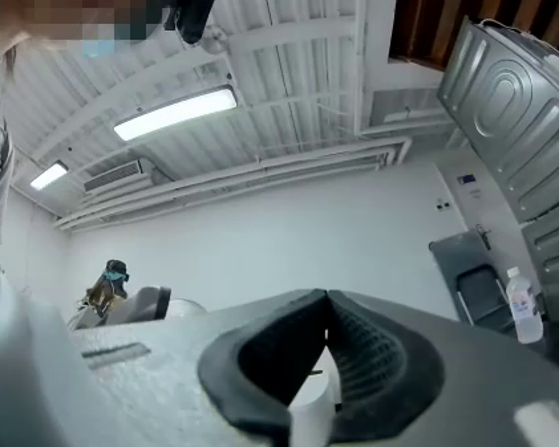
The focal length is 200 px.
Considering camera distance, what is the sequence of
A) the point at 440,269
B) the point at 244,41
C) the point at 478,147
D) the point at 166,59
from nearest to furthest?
the point at 478,147 < the point at 244,41 < the point at 166,59 < the point at 440,269

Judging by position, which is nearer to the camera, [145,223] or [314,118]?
[314,118]

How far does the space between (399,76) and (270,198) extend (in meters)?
1.975

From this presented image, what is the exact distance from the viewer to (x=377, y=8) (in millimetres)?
772

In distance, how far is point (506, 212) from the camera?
1.560 m

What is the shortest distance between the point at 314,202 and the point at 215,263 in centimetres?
136.9

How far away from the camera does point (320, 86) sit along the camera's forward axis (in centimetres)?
164.4

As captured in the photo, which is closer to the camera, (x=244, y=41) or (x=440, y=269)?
(x=244, y=41)

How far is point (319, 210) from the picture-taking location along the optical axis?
7.595 feet

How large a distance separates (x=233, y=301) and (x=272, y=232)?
877 millimetres

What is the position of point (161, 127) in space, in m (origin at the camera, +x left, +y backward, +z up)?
(1.087, -1.606, 0.796)

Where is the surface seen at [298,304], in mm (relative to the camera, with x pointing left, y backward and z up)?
(-8, -96, -39)

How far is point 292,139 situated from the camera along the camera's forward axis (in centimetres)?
231.3

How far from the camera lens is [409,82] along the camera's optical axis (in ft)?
4.199

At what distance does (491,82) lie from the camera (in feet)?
1.273

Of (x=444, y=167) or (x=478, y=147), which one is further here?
(x=444, y=167)

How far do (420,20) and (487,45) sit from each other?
940 mm

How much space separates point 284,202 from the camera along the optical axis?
2.479 metres

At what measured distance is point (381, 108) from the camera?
5.881 feet

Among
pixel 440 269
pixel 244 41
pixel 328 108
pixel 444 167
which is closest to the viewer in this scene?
pixel 244 41

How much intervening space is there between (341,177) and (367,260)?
110.0 centimetres

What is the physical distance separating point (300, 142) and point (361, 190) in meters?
0.973

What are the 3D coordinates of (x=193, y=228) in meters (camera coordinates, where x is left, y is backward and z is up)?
(1.145, -2.684, -0.086)
